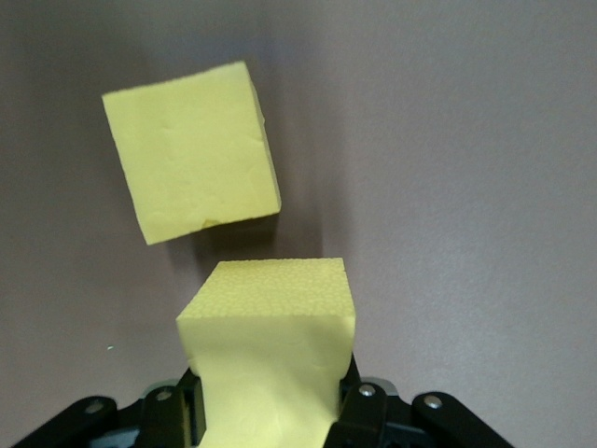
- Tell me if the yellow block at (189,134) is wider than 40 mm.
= yes
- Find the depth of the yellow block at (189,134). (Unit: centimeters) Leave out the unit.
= 14.8
